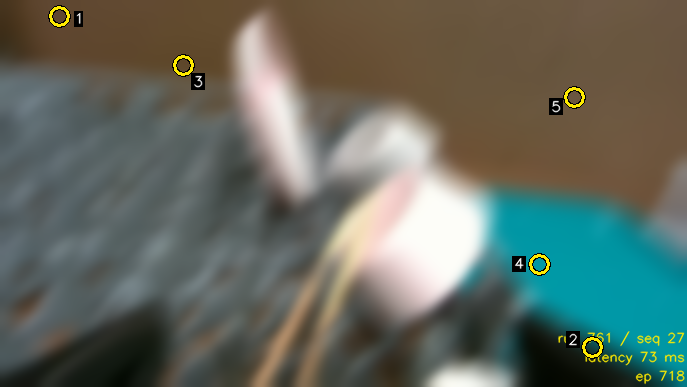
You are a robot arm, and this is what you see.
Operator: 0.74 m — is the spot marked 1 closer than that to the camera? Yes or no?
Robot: Yes.
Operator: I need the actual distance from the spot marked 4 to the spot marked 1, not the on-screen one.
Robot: 0.725 m.
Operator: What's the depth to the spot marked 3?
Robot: 0.554 m.
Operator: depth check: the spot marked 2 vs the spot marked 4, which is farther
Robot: The spot marked 4.
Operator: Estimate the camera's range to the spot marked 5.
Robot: 0.571 m.
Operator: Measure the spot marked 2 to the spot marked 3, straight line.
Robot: 0.611 m.
